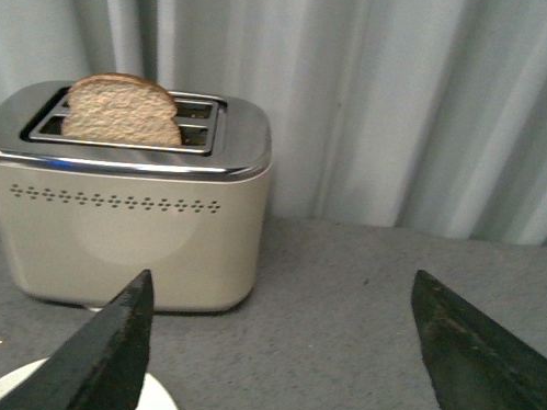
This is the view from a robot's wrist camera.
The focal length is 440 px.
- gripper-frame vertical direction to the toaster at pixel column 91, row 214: down
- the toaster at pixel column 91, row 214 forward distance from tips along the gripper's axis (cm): 22.3
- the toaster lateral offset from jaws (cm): left 13.1
